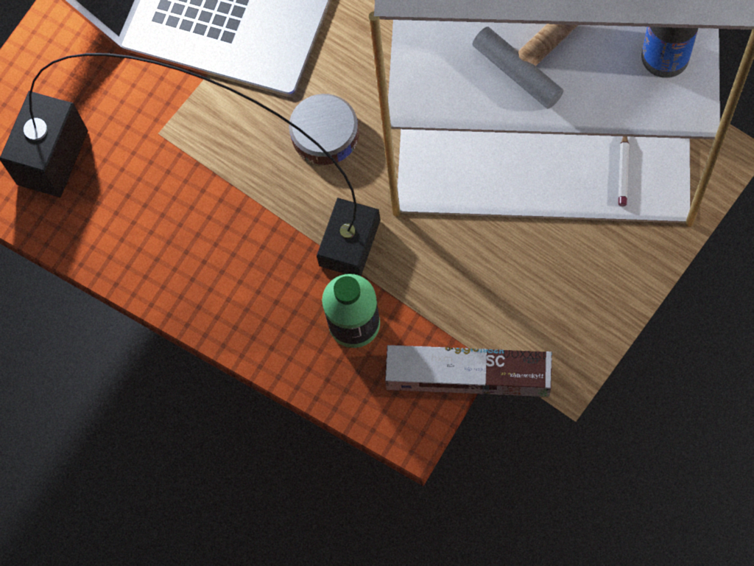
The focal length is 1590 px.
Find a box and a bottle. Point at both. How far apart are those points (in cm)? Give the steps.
Box: pixel (468, 371), depth: about 184.7 cm
Bottle: pixel (351, 310), depth: about 181.1 cm
Difference across the image: about 15.2 cm
Depth difference = 184.7 - 181.1 = 3.6 cm
Distance = sqrt(difference across the image^2 + depth difference^2) = sqrt(15.2^2 + 3.6^2) = 15.6 cm
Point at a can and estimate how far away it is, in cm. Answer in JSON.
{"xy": [325, 127], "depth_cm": 196.4}
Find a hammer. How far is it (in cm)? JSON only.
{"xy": [526, 60], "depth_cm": 171.3}
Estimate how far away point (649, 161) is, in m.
1.96
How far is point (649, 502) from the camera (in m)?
2.56
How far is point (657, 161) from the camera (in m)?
1.96
